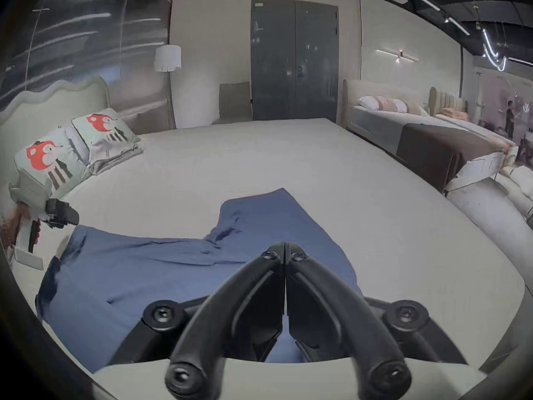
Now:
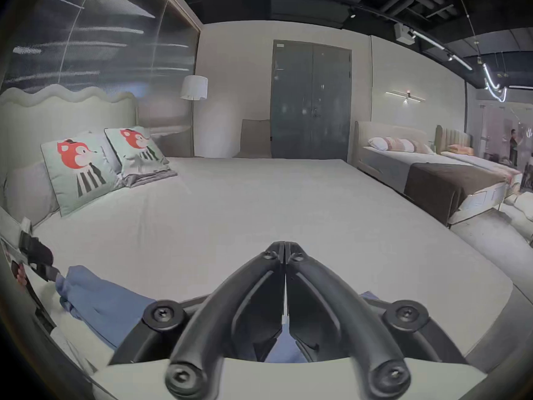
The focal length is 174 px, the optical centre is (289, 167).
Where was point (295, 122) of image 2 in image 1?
[278, 83]
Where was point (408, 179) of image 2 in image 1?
[401, 140]
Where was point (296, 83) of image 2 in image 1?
[277, 42]
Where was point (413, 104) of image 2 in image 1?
[405, 64]
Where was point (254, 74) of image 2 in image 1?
[232, 36]
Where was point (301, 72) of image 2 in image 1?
[282, 31]
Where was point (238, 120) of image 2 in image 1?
[217, 86]
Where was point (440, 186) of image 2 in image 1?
[437, 149]
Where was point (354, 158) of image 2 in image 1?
[343, 118]
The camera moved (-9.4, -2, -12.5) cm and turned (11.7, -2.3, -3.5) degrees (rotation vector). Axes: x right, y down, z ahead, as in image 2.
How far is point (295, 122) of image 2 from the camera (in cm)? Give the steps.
Same point in image 1: (278, 83)
Lens distortion: too large to triangulate
Depth by eye ~ 292.2 cm
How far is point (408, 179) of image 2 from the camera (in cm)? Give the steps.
Same point in image 1: (401, 140)
Lens distortion: too large to triangulate
Depth by eye ~ 163.8 cm
